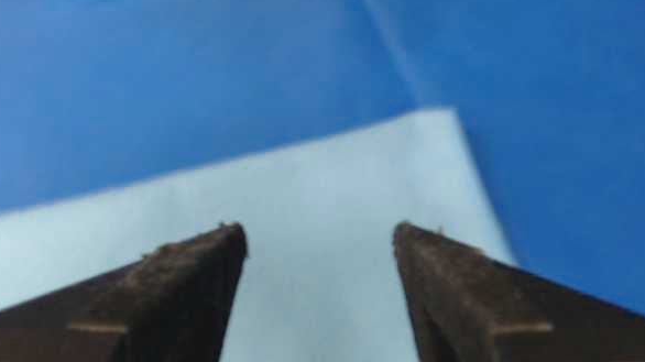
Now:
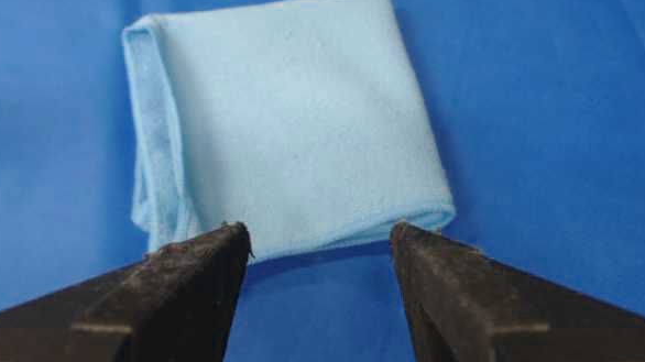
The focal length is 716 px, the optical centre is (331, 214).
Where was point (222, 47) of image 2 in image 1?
[19, 262]
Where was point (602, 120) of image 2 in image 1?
hidden
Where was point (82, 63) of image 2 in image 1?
out of view
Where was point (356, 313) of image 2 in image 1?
out of view
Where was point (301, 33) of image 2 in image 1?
[106, 229]
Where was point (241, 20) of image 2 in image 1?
[38, 224]
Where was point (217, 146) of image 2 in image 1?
out of view
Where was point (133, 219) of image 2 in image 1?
out of view
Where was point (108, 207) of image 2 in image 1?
out of view
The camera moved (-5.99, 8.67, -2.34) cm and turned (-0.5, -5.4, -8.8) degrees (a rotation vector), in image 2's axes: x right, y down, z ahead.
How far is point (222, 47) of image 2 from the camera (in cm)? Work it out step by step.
Same point in image 1: (19, 262)
Lens distortion: small
Corrected for the turn = (19, 262) rotated by (0.5, 5.4, 8.8) degrees = (93, 213)
Shift in y = 213 - 47 = 166 px
Pixels from centre = 213 - 214 = -1 px
Depth = (focal length × move down - pixels from centre × move ahead) / shift = (716 × 8.67 - (-1) × (-2.34)) / 166 = (6207.72 - 2.34) / 166 = 6205.38 / 166 = 37.4 cm
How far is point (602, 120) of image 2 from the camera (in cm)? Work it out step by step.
Same point in image 1: hidden, so can't triangulate
Estimated depth ≈ 35.9 cm
